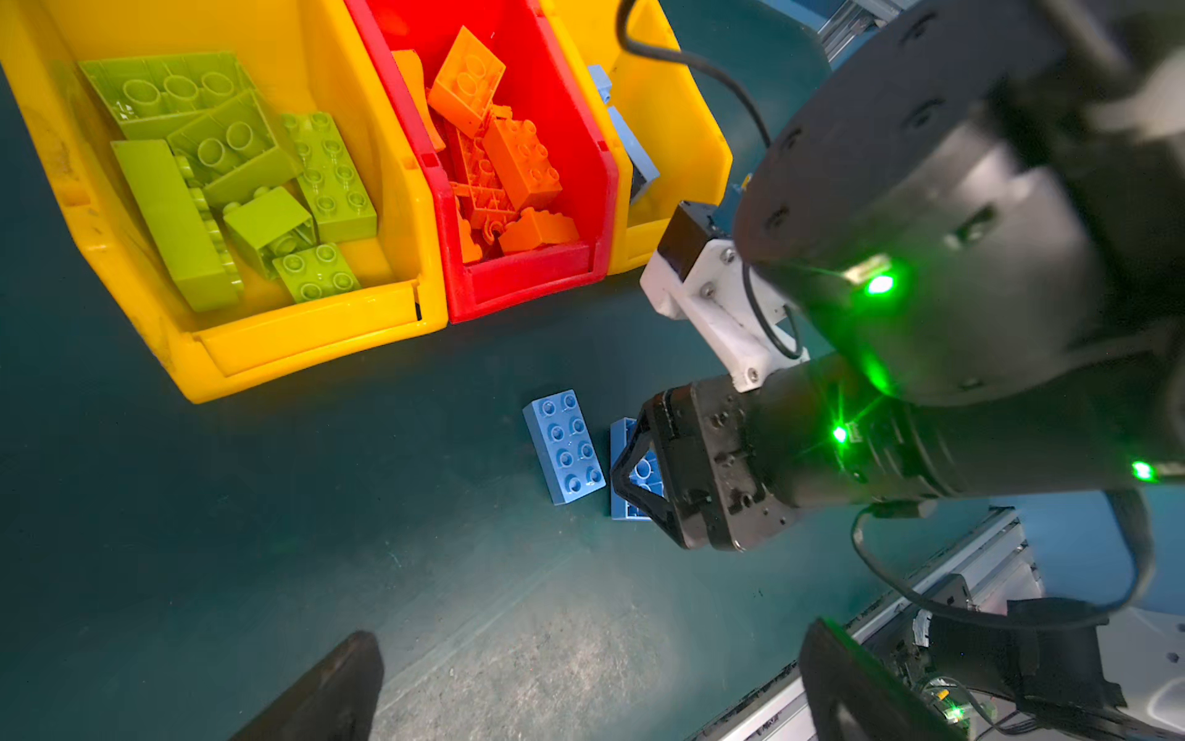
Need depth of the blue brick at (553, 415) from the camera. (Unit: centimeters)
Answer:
26.2
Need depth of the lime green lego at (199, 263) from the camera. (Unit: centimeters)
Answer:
18.3
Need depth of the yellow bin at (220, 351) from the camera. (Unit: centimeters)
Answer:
17.3
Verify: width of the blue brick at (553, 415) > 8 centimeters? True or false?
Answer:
false
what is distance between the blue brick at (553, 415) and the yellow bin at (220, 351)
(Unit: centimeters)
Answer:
16.2
